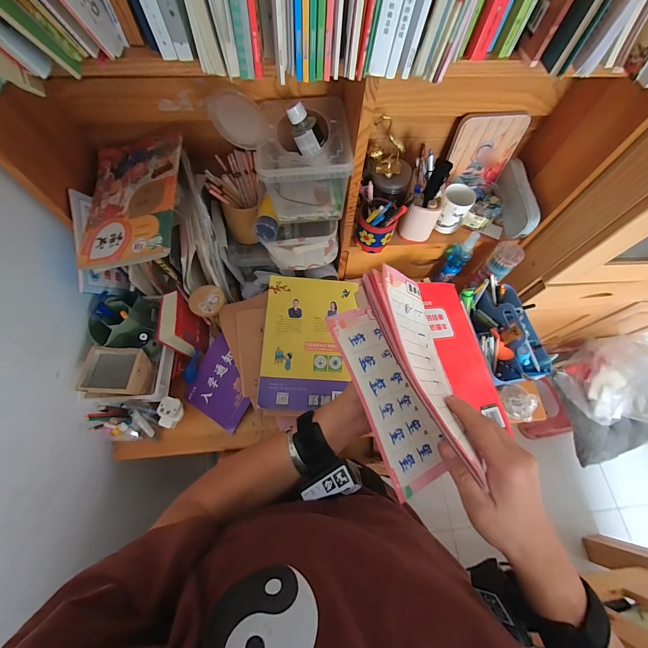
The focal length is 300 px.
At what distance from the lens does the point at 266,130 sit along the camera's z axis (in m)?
0.49

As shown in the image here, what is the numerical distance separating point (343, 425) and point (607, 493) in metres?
1.66

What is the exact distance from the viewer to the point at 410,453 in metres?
0.32

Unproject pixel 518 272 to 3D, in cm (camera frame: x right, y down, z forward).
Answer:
(49.3, -13.1, 75.4)

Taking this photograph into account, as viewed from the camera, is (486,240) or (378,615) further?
(486,240)

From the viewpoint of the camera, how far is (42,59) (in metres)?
0.31

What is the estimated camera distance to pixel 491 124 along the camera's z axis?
1.979 feet

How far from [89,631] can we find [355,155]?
0.56 m

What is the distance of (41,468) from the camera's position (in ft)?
1.64

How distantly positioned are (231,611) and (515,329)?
681mm

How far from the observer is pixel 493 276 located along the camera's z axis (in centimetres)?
68.4

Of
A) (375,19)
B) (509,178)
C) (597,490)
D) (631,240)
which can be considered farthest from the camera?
(597,490)

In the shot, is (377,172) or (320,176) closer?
(320,176)

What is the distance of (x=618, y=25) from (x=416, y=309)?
355mm

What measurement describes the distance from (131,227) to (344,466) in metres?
0.51

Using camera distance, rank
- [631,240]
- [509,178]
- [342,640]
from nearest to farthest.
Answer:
1. [342,640]
2. [631,240]
3. [509,178]

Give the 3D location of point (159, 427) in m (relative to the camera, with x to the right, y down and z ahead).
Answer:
(-0.353, 0.223, 0.637)

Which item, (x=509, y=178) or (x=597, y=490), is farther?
(x=597, y=490)

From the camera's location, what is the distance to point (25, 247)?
0.52m

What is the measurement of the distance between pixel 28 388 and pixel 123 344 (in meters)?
0.16

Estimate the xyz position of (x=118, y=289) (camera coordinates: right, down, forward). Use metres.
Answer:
(-0.417, -0.069, 0.601)

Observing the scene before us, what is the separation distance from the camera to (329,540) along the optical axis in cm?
24.2

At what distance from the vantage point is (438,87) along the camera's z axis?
540mm
